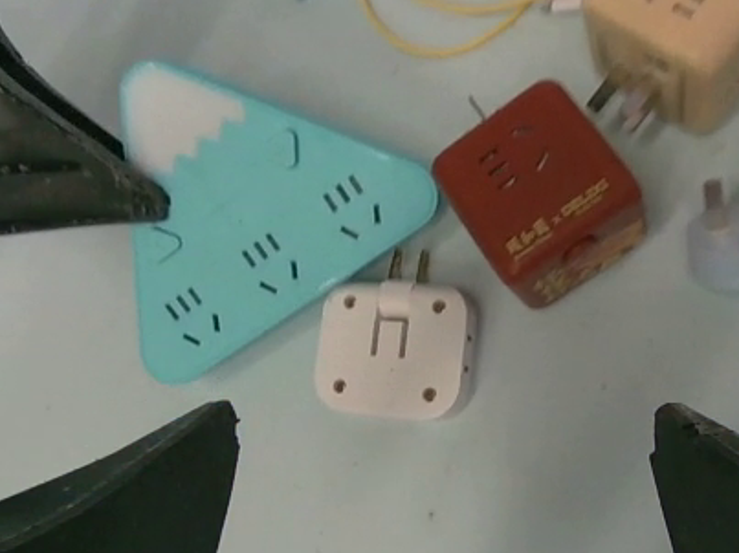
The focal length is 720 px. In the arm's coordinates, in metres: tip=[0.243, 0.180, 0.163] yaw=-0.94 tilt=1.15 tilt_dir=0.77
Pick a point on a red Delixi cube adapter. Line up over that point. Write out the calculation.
Red Delixi cube adapter: pixel (536, 184)
Where the gripper would land: (556, 460)
Gap right in the image ≈ 0.007 m (measured parallel to the ground, though from here the point appears left of the landing spot)
Gap up in the image ≈ 0.089 m
Image right, in the arm's axes = (cos(yaw), sin(yaw)) = (cos(-0.94), sin(-0.94)) = (0.590, -0.808)
Image up, in the arm's axes = (-sin(yaw), cos(yaw)) = (0.808, 0.590)
Move = gap right × image right + gap up × image up = 0.007 × (0.590, -0.808) + 0.089 × (0.808, 0.590) = (0.076, 0.047) m
Goal = tip + move = (0.243, 0.180) + (0.076, 0.047) = (0.319, 0.227) m
Distance to move = √(0.076² + 0.047²) = 0.089 m
Lined up before moving (within 0.02 m)? 0.089 ≥ 0.02, so no
